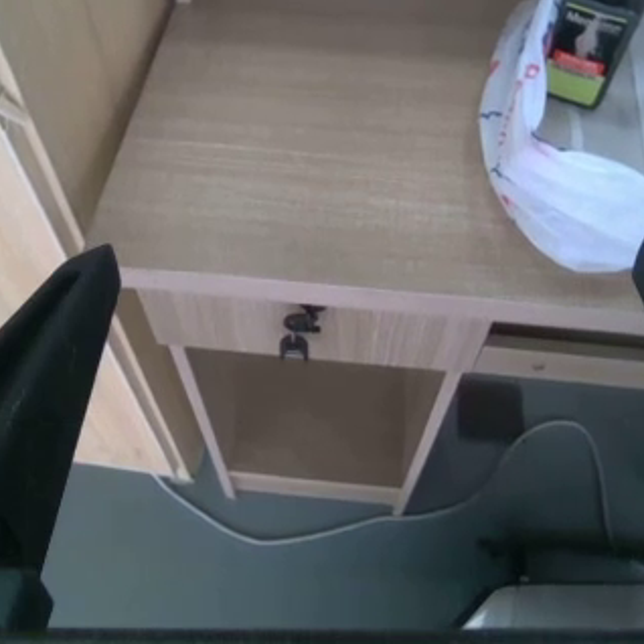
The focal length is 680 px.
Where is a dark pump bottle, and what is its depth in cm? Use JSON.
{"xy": [602, 7], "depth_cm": 53.2}
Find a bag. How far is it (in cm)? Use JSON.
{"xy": [610, 189], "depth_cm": 44.2}
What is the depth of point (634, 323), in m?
0.497
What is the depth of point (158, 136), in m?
0.582
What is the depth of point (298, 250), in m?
0.517
